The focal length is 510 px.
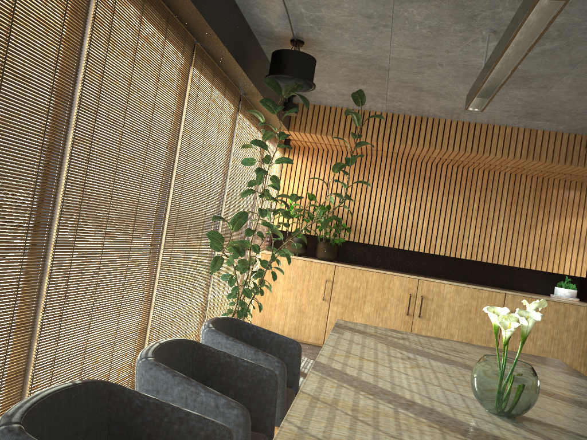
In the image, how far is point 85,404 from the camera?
1849 mm

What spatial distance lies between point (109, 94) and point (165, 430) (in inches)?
82.1

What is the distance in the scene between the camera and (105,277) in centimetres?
340

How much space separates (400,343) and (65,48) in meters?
2.88

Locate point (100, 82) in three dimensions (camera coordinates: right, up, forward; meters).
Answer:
(-1.15, 0.81, 3.02)

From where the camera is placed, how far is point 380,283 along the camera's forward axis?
7539 mm

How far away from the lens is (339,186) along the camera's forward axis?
832cm

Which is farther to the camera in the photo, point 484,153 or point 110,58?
point 484,153

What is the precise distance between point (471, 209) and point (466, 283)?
45.6 inches

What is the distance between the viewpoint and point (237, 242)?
5.27m

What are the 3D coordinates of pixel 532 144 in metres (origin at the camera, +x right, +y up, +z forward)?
(3.19, 1.01, 6.80)

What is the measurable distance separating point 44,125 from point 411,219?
6376 mm

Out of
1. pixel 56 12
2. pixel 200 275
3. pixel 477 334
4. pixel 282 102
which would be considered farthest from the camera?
pixel 477 334

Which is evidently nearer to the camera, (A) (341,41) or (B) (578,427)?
(B) (578,427)

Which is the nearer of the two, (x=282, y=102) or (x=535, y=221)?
(x=282, y=102)

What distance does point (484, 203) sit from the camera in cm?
814

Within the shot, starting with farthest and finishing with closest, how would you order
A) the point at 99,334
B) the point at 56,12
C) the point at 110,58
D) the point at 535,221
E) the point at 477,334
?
the point at 535,221
the point at 477,334
the point at 99,334
the point at 110,58
the point at 56,12

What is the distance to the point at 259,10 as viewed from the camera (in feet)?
14.6

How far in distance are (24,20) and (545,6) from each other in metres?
2.48

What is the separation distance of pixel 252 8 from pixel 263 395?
10.8 feet

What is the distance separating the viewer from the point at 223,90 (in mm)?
5110

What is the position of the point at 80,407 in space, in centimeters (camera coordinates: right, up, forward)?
(-76, -67, 182)

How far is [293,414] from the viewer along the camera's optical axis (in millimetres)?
1895
